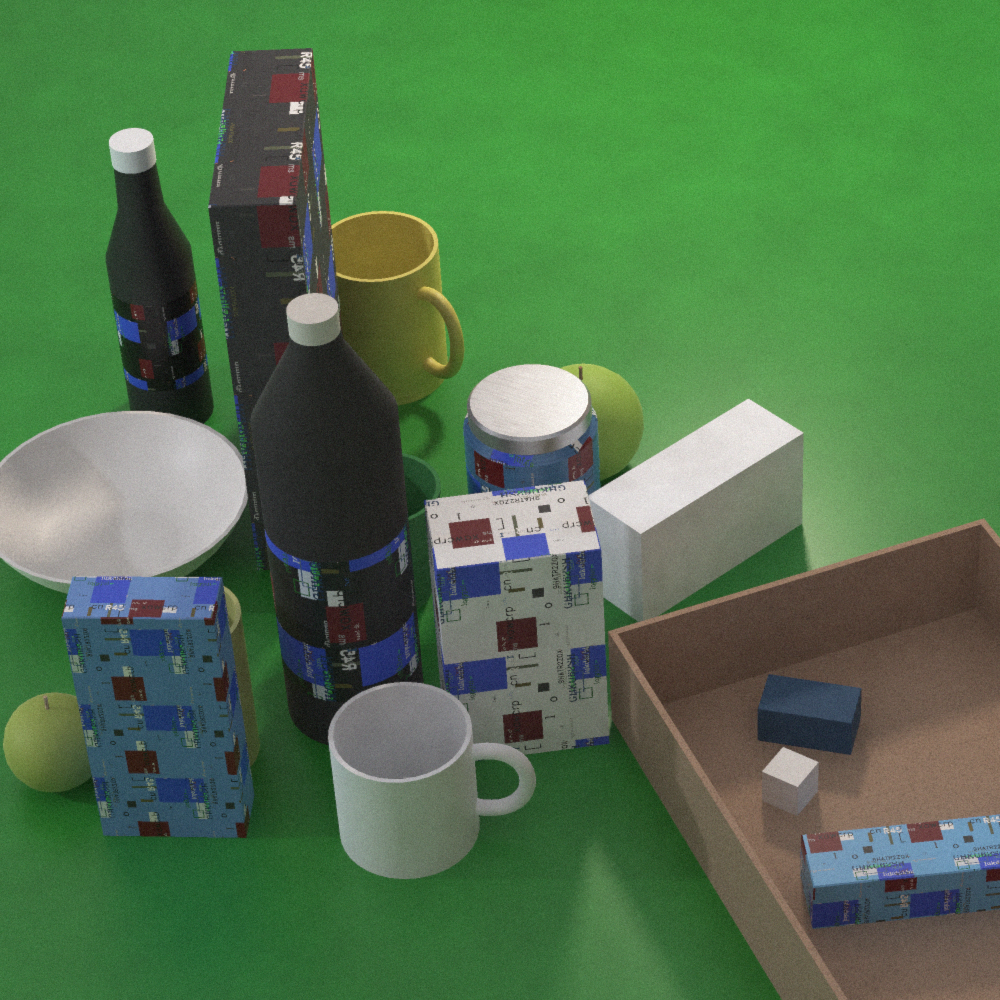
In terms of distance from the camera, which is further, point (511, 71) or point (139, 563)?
point (511, 71)

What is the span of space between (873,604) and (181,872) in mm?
472

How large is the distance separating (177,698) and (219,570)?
277 mm

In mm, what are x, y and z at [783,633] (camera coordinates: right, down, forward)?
(180, 85, 1925)

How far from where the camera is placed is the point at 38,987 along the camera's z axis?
1.772 meters

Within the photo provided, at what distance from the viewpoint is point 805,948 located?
5.471ft

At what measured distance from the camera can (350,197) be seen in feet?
7.841

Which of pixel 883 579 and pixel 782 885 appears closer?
pixel 782 885

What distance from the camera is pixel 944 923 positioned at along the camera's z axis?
177.0 centimetres

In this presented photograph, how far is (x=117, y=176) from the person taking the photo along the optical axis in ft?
6.730

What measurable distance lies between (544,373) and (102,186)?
1.898ft

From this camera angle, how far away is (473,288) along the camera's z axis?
2287 mm

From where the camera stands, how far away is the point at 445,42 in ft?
8.407

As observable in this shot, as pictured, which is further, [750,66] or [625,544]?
[750,66]

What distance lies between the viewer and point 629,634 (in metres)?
1.875

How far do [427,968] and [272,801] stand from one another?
0.172 meters

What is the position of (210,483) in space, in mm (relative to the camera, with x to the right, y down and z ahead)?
(-199, -11, 2087)
